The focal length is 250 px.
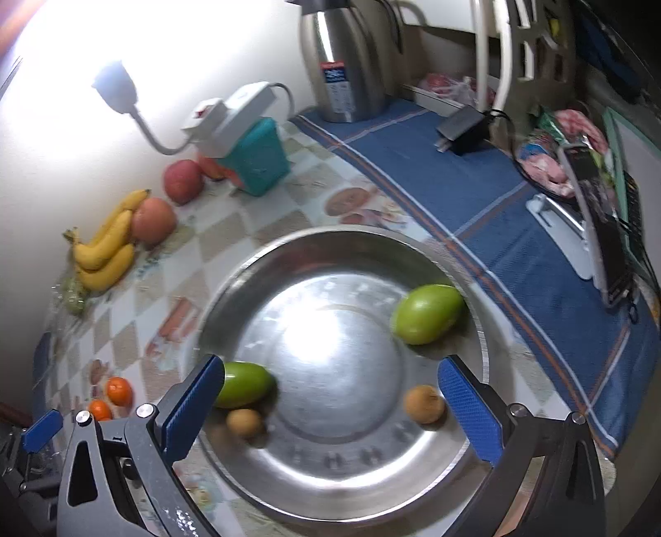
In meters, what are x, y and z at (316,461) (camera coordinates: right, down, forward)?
(-0.009, 0.133, 0.157)

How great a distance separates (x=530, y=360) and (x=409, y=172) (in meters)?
0.241

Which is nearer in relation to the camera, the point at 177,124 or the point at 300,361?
the point at 300,361

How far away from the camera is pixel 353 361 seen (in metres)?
0.190

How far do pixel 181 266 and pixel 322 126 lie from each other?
1.055ft

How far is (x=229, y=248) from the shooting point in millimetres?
277

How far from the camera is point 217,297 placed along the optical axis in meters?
0.209

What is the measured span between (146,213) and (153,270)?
3.41 inches

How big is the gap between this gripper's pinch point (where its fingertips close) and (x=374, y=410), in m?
0.076

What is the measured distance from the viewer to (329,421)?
171 mm

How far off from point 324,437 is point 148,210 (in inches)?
14.43

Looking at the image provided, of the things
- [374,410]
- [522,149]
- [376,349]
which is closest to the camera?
[374,410]

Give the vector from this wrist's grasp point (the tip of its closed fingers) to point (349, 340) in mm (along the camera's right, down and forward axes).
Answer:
(15, 9, 69)

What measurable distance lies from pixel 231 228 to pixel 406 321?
0.780ft

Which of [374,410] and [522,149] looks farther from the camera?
[522,149]

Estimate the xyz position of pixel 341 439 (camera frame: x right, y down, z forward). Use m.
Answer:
(0.009, 0.115, 0.162)

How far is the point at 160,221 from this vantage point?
306mm

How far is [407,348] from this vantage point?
0.184 m

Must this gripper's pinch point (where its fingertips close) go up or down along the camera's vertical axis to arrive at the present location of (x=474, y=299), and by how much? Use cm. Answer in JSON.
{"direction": "up", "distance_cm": 2.6}

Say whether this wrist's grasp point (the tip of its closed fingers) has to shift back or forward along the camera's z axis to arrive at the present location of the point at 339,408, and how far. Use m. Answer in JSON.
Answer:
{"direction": "forward", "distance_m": 0.045}

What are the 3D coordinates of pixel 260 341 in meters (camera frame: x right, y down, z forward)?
(-0.061, 0.051, 0.215)

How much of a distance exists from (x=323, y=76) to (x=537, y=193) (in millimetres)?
353

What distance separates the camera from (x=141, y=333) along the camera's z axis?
255 millimetres

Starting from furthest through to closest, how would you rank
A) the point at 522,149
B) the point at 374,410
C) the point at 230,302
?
the point at 522,149
the point at 230,302
the point at 374,410

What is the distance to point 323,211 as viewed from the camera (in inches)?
10.68

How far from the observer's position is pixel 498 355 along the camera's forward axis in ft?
0.525

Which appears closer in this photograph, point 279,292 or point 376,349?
point 376,349
